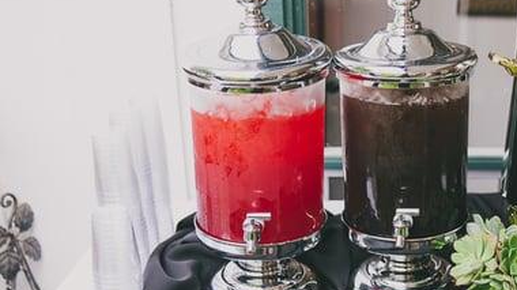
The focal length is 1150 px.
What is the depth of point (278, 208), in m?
1.70
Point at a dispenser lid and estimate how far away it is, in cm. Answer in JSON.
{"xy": [257, 53], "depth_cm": 163.8}
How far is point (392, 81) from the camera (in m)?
1.64
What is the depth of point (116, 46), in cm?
223.5
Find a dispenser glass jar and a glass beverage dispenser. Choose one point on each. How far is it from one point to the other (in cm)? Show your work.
Dispenser glass jar: at (259, 161), depth ≈ 166.3 cm
Glass beverage dispenser: at (260, 164), depth ≈ 166.4 cm
Gap in the image plane ≈ 0.4 cm
Depth gap = 166.4 - 166.3 = 0.1 cm
Straight-line distance = sqrt(gap in the image plane^2 + depth gap^2) = sqrt(0.4^2 + 0.1^2) = 0.4 cm
